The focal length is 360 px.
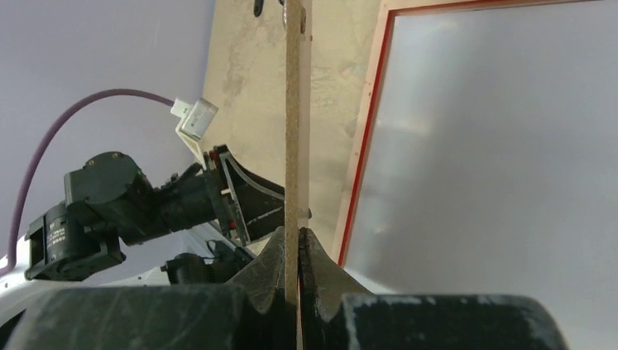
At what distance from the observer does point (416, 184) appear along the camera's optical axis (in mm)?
413

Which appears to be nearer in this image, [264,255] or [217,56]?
[264,255]

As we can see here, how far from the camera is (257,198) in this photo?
1.262ft

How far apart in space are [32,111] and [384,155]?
66.6 centimetres

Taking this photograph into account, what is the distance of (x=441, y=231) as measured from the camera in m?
0.390

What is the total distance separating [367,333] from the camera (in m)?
0.031

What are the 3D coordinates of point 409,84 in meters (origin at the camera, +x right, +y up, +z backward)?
(0.117, 0.106, -0.422)

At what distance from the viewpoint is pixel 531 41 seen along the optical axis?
325 millimetres

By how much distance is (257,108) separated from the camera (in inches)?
26.27

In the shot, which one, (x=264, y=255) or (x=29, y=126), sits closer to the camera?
(x=264, y=255)

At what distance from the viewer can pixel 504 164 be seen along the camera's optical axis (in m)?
0.342

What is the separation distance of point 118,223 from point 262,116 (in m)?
0.353

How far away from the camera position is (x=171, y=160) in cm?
86.4

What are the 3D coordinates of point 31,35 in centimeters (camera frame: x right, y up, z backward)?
(-50.7, 25.4, -63.5)

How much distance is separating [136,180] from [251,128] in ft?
1.188

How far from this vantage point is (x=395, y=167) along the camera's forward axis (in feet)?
1.429

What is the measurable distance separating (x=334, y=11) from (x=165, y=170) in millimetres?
561

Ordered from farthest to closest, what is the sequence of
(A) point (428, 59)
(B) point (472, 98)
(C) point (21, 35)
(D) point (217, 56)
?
(D) point (217, 56), (C) point (21, 35), (A) point (428, 59), (B) point (472, 98)

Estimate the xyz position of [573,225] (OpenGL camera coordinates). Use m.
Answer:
(0.220, -0.042, -0.301)

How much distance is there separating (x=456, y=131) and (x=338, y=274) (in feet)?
1.082

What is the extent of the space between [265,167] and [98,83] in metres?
0.401

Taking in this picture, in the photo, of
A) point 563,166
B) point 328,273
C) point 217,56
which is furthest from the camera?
point 217,56

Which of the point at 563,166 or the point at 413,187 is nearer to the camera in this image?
the point at 563,166
